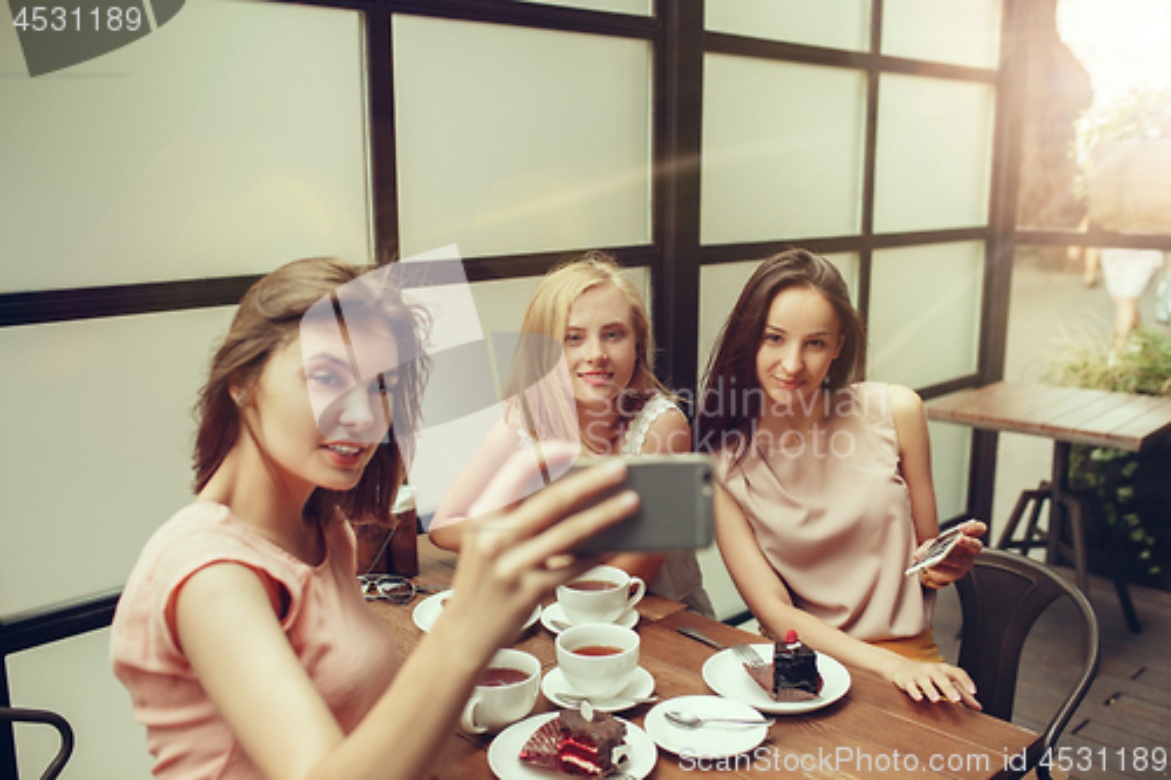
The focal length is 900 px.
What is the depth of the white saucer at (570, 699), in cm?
124.5
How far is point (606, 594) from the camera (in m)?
1.438
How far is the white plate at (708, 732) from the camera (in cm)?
113.3
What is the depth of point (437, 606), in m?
1.530
